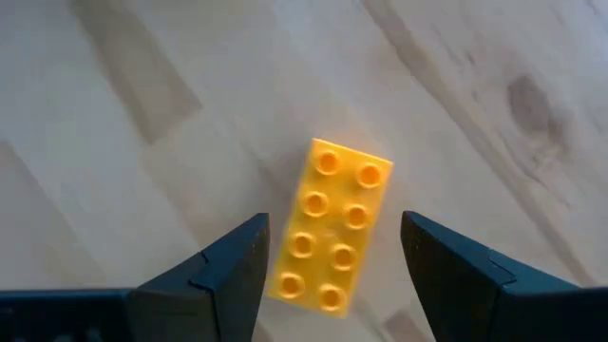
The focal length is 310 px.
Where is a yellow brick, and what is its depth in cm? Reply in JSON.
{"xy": [332, 205], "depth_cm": 11.3}
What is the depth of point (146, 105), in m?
0.133
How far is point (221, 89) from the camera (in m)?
0.133
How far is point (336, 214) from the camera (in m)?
0.113
